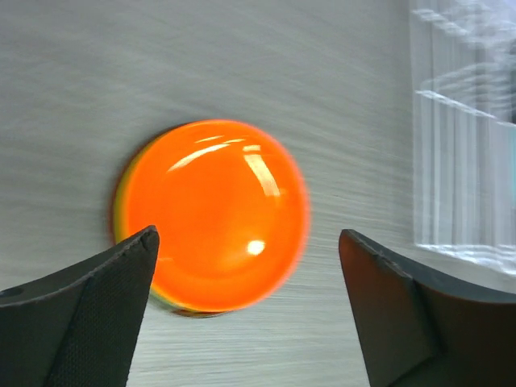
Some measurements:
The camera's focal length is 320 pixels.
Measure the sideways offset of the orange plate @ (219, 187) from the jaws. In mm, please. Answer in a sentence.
The side offset from the fingertips to the orange plate @ (219, 187) works out to 28 mm left.
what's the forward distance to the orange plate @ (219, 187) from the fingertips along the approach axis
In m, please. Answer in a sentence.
The remaining forward travel before the fingers are even with the orange plate @ (219, 187) is 0.091 m.
